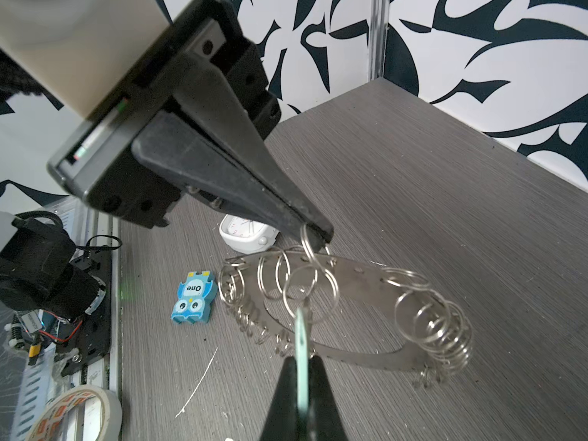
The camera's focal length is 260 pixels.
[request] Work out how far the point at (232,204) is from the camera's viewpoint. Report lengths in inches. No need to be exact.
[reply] 5 in
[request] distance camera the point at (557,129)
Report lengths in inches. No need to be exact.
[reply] 16 in
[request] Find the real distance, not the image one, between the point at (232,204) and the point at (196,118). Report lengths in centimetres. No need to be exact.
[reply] 5 cm
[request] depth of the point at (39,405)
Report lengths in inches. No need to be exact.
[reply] 13 in
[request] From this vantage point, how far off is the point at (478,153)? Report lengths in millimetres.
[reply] 465 mm
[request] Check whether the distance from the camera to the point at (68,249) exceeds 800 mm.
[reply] no
